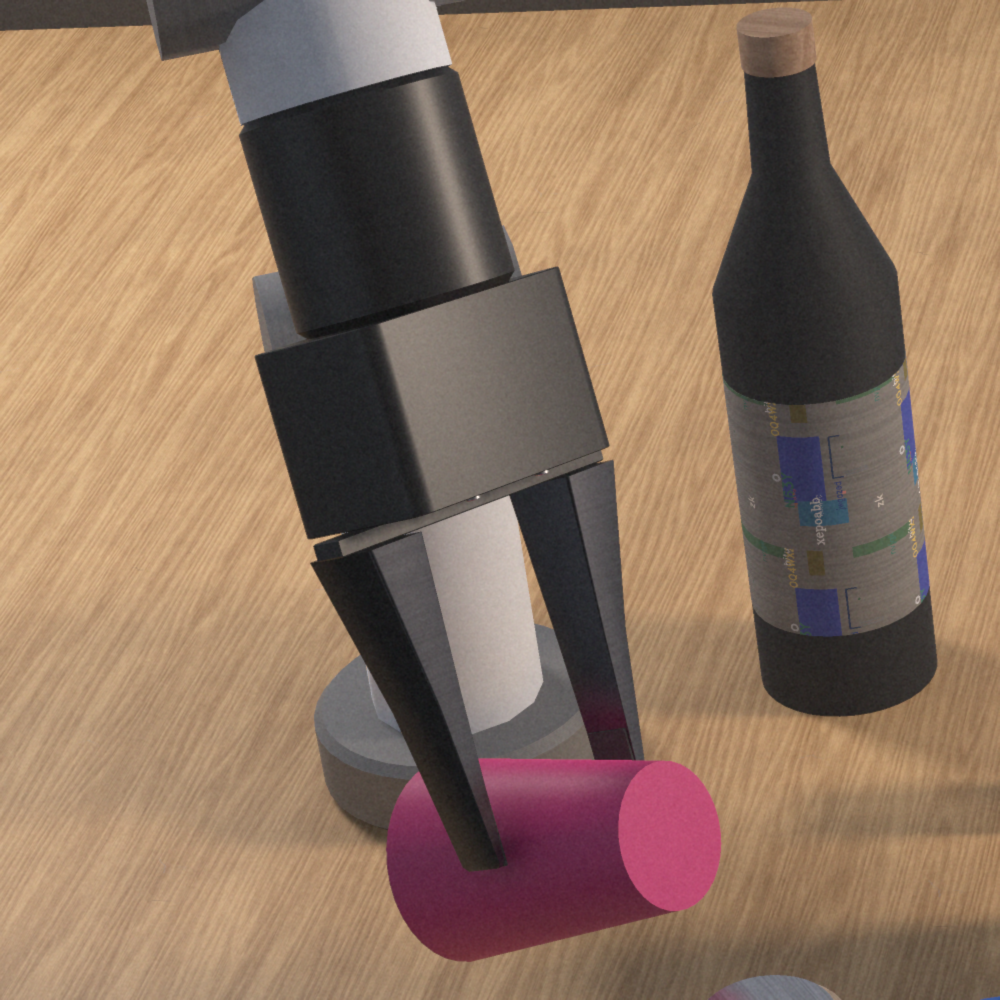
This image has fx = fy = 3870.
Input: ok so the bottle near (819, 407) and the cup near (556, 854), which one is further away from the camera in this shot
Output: The bottle is the more distant one.
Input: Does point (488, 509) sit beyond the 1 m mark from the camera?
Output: Yes.
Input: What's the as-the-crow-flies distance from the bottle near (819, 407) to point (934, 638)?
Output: Looks like 0.14 m.
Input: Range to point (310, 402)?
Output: 1.24 m from the camera.
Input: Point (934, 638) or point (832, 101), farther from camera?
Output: Point (832, 101), by depth.
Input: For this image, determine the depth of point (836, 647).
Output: Maybe 1.62 m.
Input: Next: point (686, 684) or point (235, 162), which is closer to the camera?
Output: It looks like point (686, 684) is nearer.
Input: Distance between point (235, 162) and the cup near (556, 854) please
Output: Just about 1.06 m.
